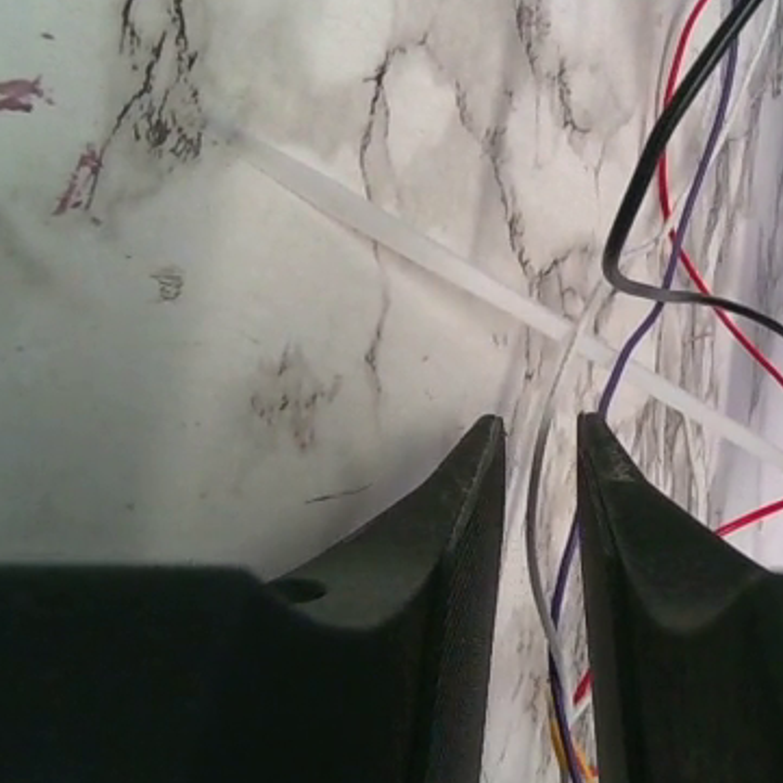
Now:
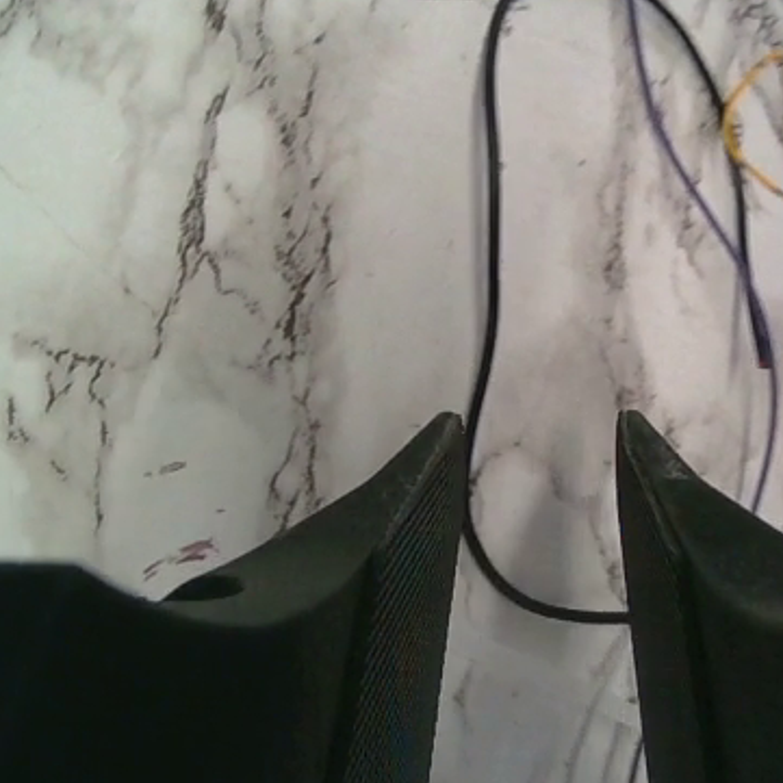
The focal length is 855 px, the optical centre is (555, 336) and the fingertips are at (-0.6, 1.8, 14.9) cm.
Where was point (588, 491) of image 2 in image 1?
[489, 123]
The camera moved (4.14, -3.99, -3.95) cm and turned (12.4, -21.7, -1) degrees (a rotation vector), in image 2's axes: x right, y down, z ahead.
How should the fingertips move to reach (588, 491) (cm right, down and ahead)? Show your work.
Match in image 1: (489, 123)
Lens distortion: small
Corrected for the turn = (489, 123) rotated by (-12.4, 21.7, 1) degrees = (822, 311)
Shift in x = 822 − 588 = 234 px
Pixels from centre = 822 − 555 = 267 px
Depth = (focal length × move right − pixels from centre × move ahead) ÷ shift = (855 × 4.14 − 267 × (-3.95)) ÷ 234 = (3539.7 − (-1054.65)) ÷ 234 = 4594.35 ÷ 234 = 19.6 cm
Right of the camera = (x − centre x) × depth ÷ focal length = (588 − 555) × 19.6 ÷ 855 = 0.8 cm
Down from the camera = (y − centre y) × depth ÷ focal length = (491 − 336) × 19.6 ÷ 855 = 3.6 cm
Offset = (right, down, depth) − fingertips = (0.8, 3.6, 19.6) − (-0.6, 1.8, 14.9) = (1.4, 1.8, 4.7) cm
Between the fingers? no
